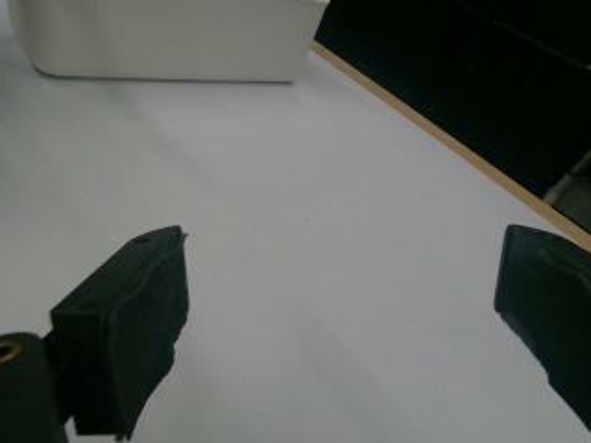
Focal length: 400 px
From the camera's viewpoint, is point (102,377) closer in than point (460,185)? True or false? True
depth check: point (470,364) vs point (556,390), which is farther Point (470,364)
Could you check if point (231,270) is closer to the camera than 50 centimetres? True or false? True
